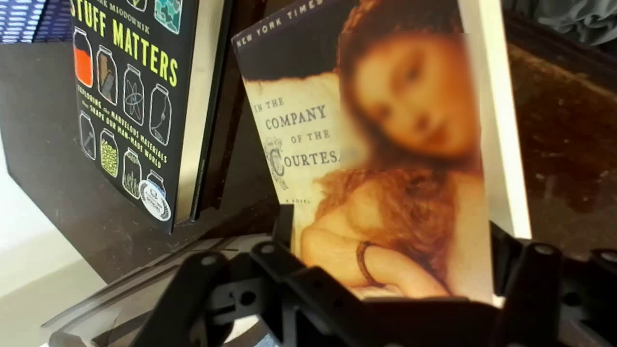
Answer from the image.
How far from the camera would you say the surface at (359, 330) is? 7.4 centimetres
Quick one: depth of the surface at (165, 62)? 23.6 centimetres
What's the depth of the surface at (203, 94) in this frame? 24.6 centimetres
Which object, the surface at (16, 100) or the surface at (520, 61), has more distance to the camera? The surface at (16, 100)
